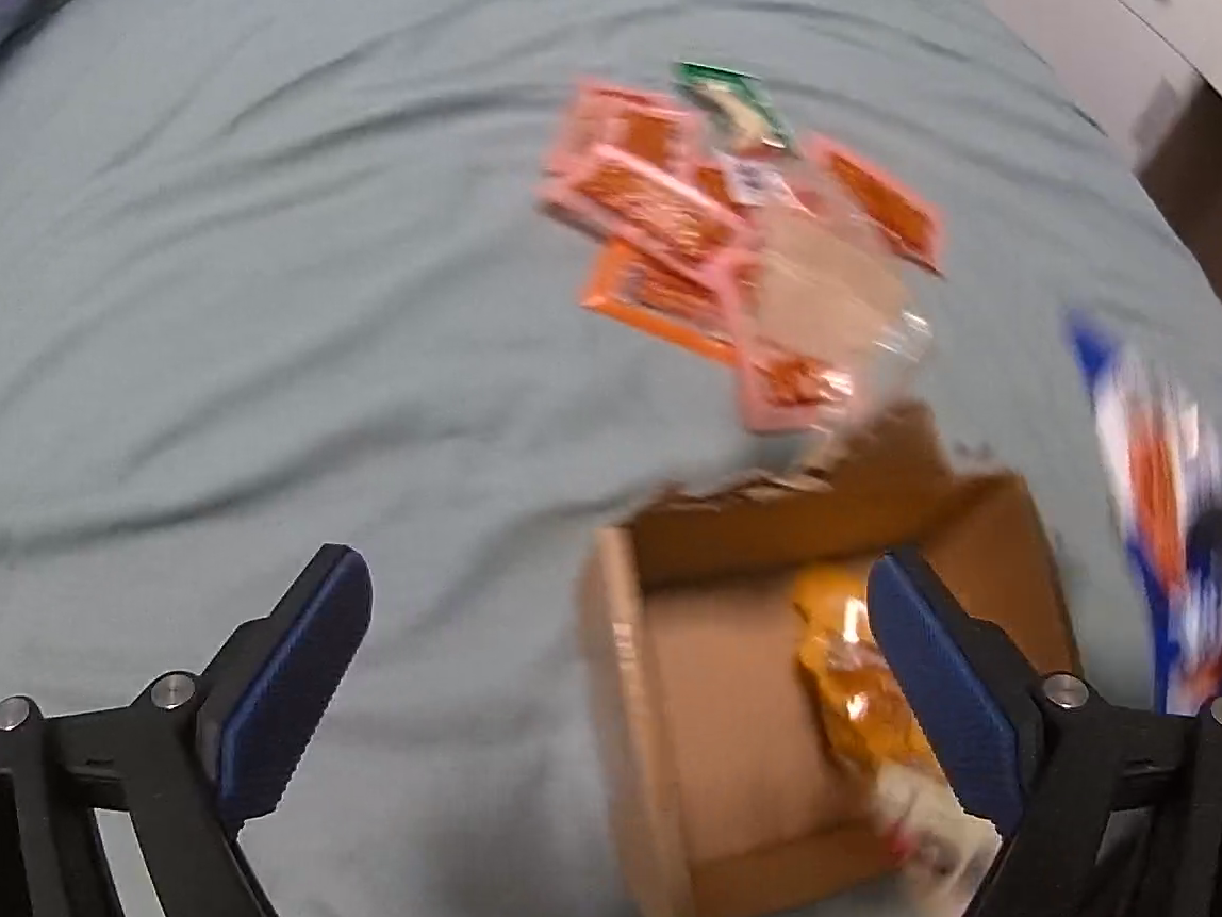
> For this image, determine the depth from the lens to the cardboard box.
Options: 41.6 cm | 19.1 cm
19.1 cm
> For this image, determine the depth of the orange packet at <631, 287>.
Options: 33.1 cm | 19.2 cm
33.1 cm
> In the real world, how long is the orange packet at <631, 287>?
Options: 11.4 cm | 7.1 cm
7.1 cm
